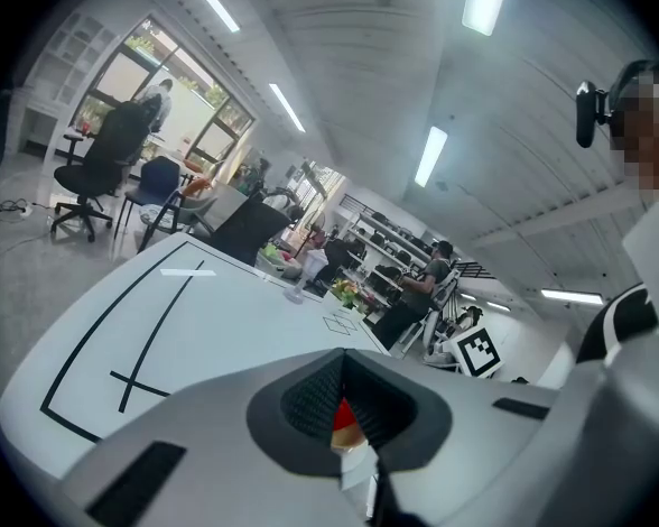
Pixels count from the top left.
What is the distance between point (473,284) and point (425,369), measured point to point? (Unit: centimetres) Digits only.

544

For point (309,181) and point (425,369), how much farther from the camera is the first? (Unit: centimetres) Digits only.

420

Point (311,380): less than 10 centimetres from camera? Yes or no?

Yes

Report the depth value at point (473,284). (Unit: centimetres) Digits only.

379

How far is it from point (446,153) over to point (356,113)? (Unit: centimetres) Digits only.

144

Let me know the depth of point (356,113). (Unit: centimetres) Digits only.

209

